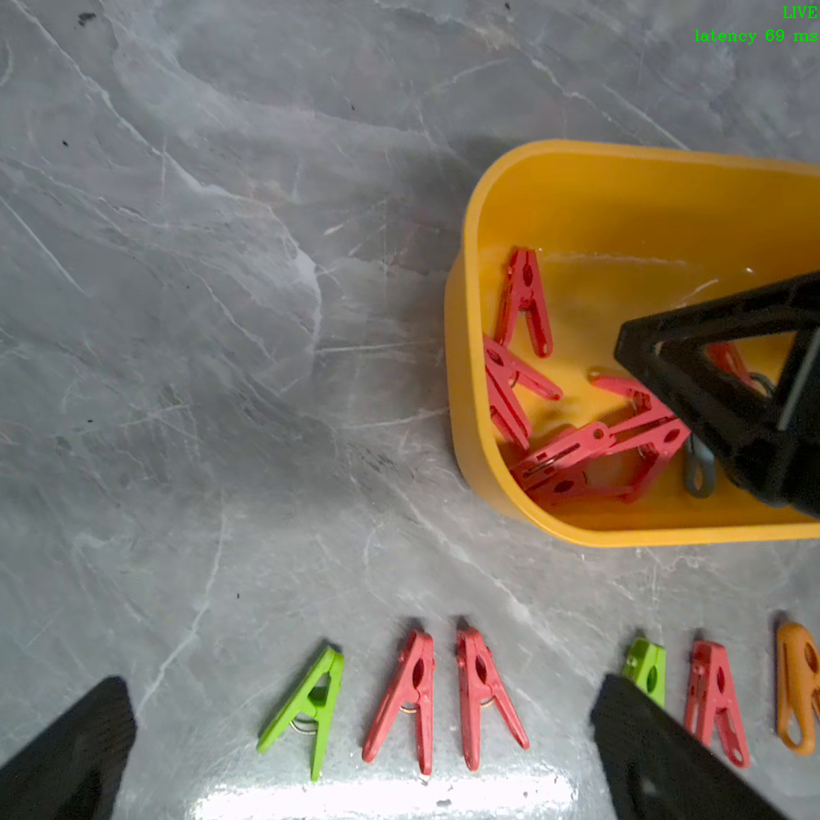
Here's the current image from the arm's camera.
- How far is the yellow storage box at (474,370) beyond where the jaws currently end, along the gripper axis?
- approximately 11.3 cm
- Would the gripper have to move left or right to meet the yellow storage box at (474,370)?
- right
